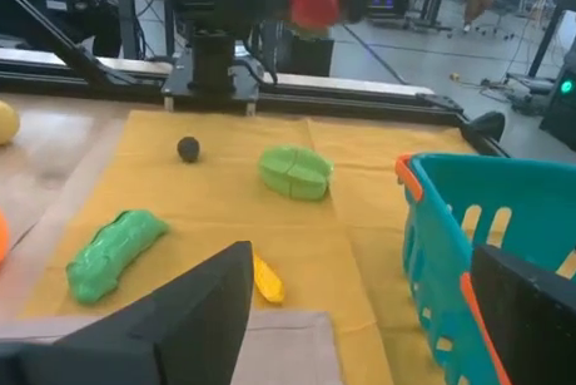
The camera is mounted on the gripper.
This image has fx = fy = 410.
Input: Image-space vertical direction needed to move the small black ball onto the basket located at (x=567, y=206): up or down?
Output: Down
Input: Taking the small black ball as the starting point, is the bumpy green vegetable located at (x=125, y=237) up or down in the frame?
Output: Down
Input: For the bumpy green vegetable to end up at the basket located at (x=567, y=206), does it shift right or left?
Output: Right
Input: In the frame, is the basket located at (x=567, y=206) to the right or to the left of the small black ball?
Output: Right
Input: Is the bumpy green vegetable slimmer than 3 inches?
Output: Yep
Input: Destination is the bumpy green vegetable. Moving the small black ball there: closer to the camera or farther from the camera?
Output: Closer
